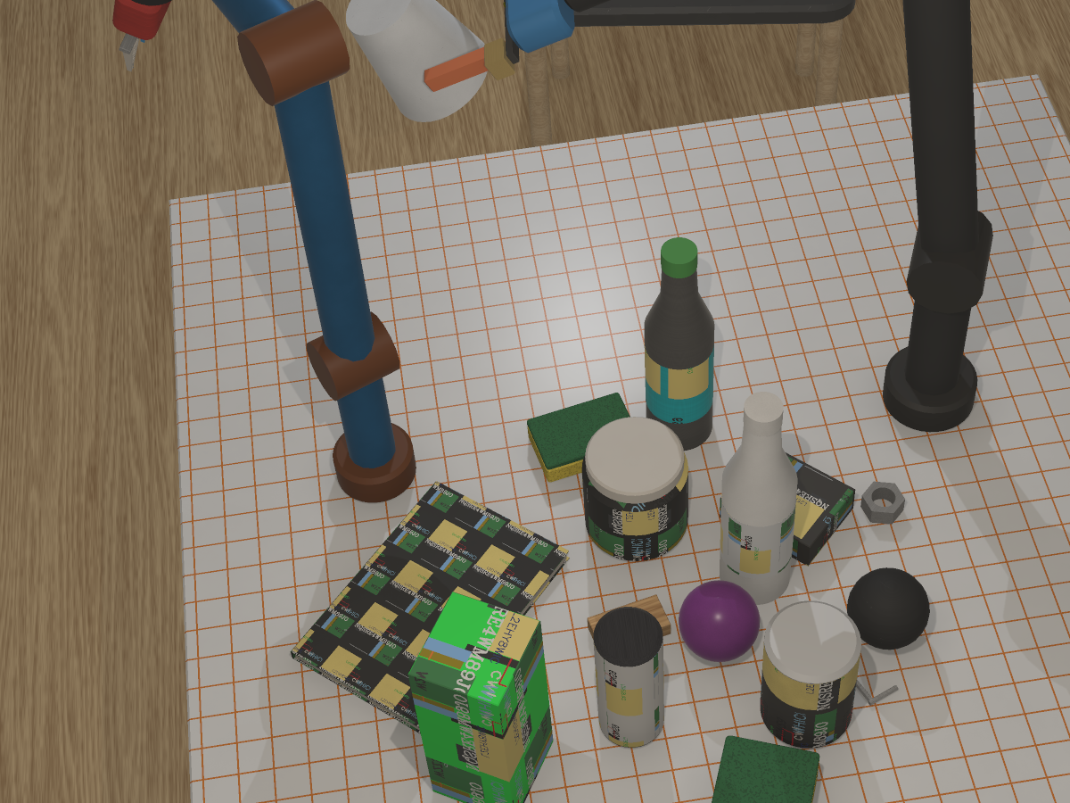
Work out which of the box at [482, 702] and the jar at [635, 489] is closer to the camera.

the box

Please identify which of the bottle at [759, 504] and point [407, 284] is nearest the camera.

the bottle at [759, 504]

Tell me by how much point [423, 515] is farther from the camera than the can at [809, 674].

23cm

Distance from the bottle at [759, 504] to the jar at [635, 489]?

12cm

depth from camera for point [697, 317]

162cm

